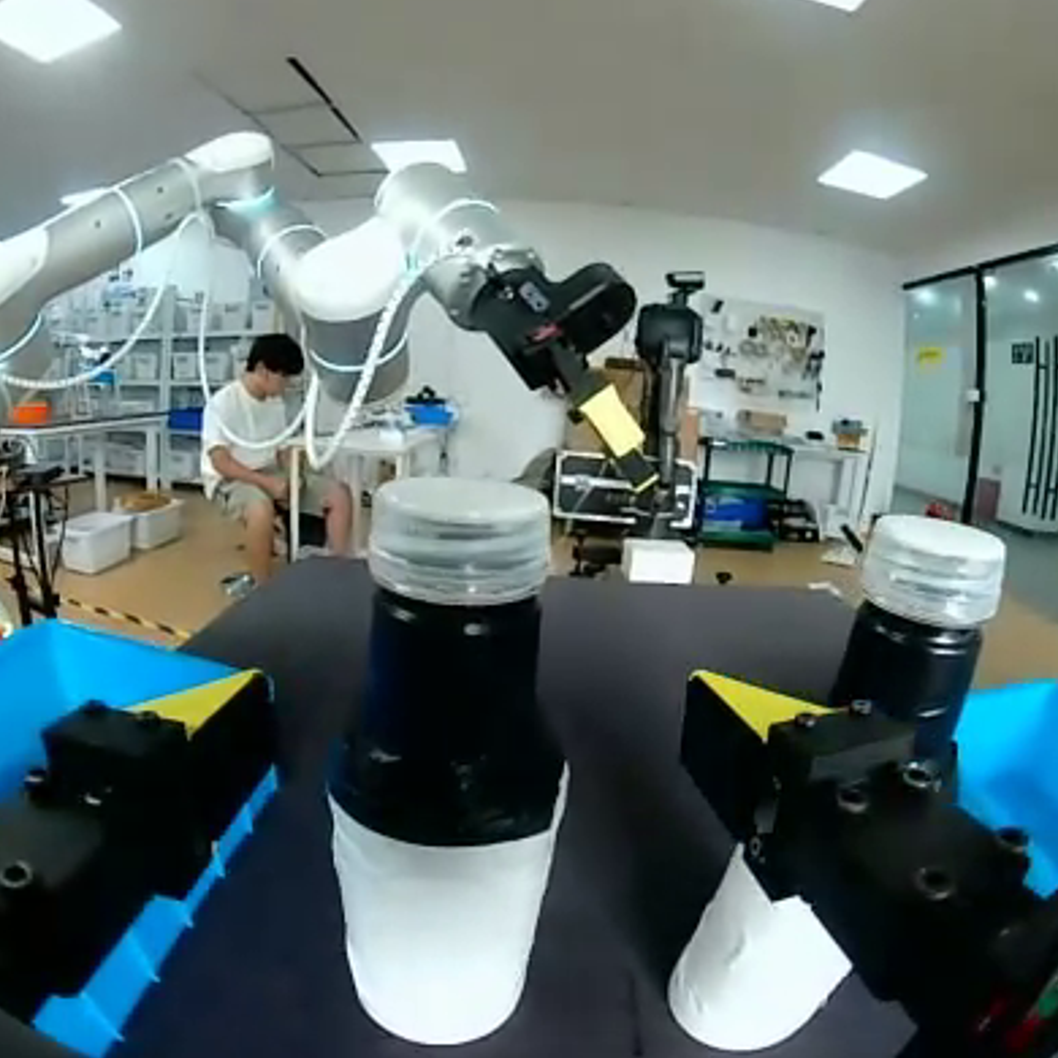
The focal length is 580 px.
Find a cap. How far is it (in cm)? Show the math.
Location: (459, 541)
Edge pixels: (370, 541), (549, 541)
Size in the image = 549 - 370 = 179 px
Real size ≈ 3.6 cm
Depth = focal length * real size / size in the image = 580 * 3.6 / 179 = 11.7 cm
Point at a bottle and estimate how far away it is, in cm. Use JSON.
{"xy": [446, 777], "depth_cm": 11.0}
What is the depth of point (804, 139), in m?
2.538
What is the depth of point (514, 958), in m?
0.131
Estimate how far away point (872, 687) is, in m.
0.112
